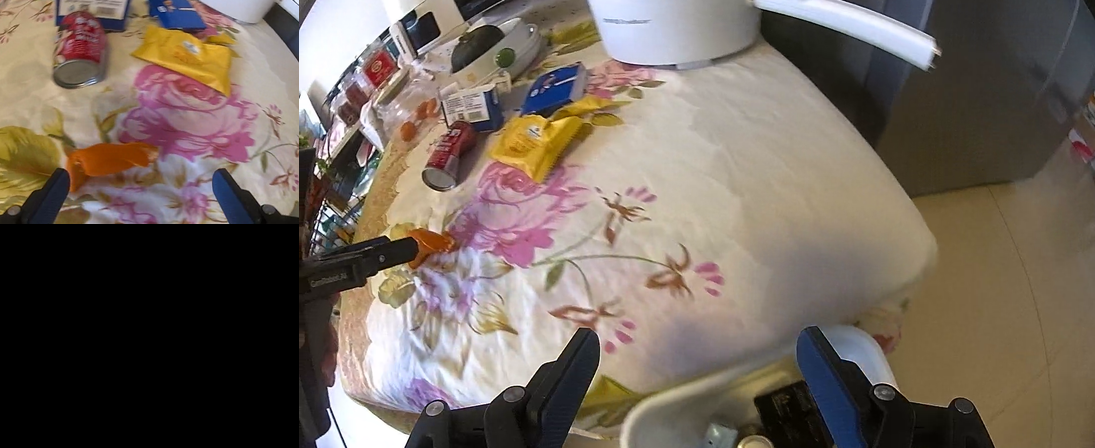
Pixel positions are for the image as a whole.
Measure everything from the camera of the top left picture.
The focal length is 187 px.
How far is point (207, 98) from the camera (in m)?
0.208
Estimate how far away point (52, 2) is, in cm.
24.1
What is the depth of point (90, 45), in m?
0.160
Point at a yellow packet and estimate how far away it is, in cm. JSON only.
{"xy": [186, 58], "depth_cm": 21.4}
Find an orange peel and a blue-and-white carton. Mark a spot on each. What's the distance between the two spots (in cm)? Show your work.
Orange peel: pixel (112, 161), depth ≈ 13.6 cm
Blue-and-white carton: pixel (94, 3), depth ≈ 18.3 cm
Difference across the image ≈ 17.2 cm
Depth difference = 18.3 - 13.6 = 4.7 cm
Distance = sqrt(difference across the image^2 + depth difference^2) = sqrt(17.2^2 + 4.7^2) = 17.8 cm
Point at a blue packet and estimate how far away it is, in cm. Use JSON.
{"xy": [175, 11], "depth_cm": 23.2}
